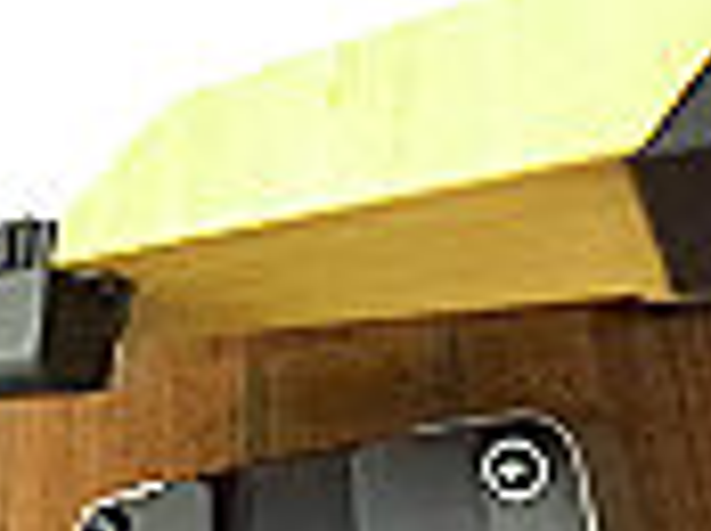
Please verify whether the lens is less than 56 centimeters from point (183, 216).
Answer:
yes
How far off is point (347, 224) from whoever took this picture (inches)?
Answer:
10.0
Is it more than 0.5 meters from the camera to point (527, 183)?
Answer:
no
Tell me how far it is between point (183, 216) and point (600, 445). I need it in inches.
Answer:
22.2
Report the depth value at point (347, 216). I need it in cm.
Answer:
24.9
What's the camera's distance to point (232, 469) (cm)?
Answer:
88.8
